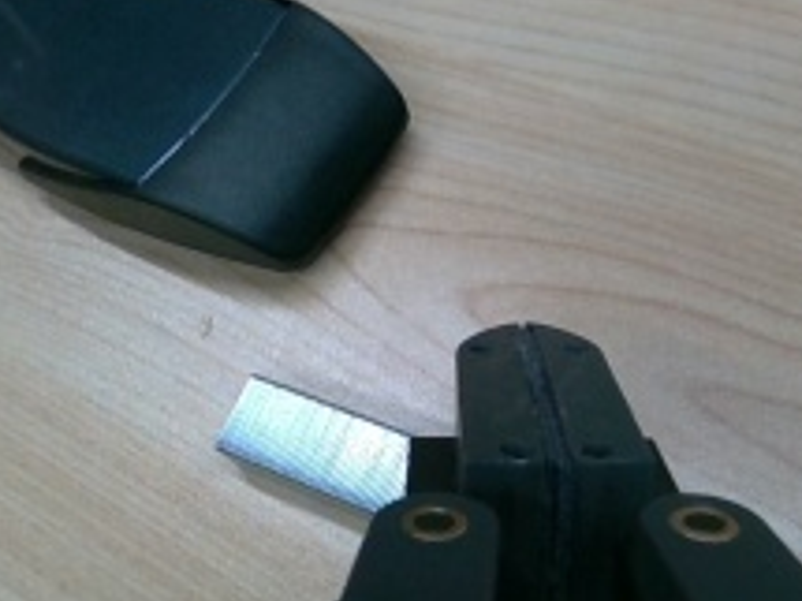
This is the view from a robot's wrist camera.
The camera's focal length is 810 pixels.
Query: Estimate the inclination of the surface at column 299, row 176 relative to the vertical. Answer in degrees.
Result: 60
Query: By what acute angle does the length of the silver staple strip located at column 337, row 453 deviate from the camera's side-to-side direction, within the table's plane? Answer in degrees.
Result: 24
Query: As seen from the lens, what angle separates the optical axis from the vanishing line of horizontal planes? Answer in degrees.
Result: 60
